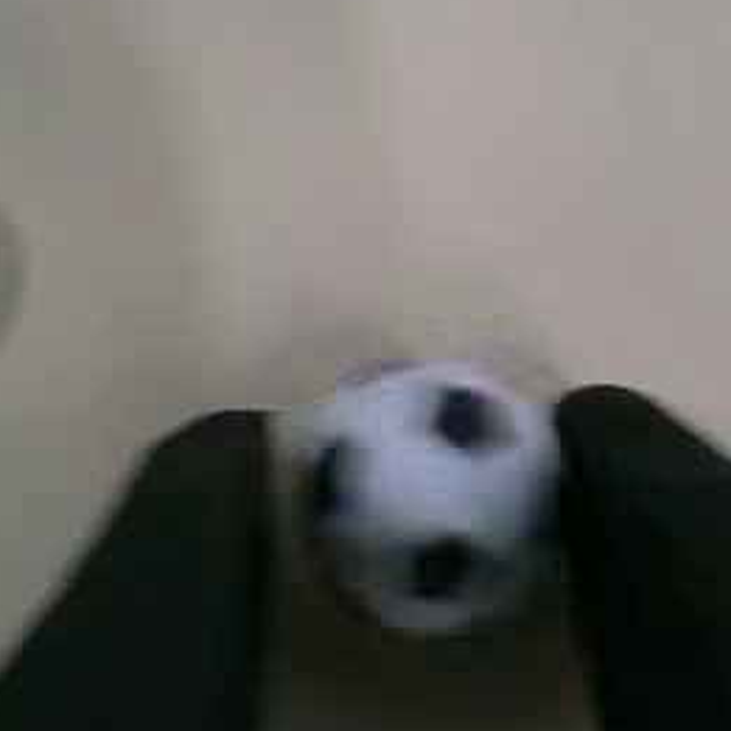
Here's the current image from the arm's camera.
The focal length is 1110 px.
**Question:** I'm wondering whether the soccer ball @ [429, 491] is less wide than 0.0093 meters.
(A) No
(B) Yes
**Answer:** A

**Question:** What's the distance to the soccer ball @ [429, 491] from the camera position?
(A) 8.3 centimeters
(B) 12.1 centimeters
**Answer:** A

